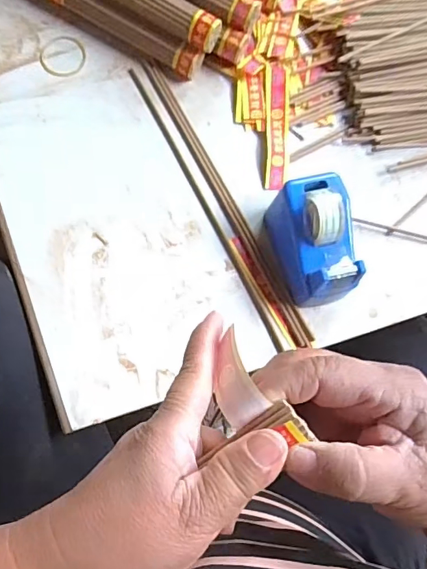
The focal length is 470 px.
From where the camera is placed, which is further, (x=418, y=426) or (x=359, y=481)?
(x=418, y=426)

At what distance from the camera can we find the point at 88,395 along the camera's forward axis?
0.376 m

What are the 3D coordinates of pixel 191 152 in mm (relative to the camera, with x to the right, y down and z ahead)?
(-26, -119, 472)

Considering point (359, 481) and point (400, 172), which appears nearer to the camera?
point (359, 481)

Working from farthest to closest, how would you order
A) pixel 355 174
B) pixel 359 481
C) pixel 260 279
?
pixel 355 174 → pixel 260 279 → pixel 359 481

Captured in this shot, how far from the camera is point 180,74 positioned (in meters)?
0.496

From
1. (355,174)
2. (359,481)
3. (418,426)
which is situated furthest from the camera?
(355,174)

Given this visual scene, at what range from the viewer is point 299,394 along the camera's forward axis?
0.203 meters

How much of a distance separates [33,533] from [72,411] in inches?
8.24

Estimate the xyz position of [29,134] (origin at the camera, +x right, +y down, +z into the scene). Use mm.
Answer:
(-175, -137, 449)

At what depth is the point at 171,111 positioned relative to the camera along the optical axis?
0.486 metres

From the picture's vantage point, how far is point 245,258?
0.443 m

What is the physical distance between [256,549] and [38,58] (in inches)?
18.98

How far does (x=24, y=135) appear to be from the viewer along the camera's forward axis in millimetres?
447

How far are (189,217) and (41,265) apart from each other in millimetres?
144

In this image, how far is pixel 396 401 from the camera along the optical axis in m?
0.201

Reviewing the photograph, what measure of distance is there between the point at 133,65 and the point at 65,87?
0.070 m

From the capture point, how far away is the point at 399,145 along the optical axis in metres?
0.510

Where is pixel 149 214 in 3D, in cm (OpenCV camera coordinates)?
(-6.2, -6.1, 44.6)

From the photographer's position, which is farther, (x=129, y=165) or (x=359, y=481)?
(x=129, y=165)

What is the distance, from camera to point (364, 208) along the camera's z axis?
49.1 centimetres

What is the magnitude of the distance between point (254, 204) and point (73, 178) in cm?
17.0

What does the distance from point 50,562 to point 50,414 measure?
23.2cm
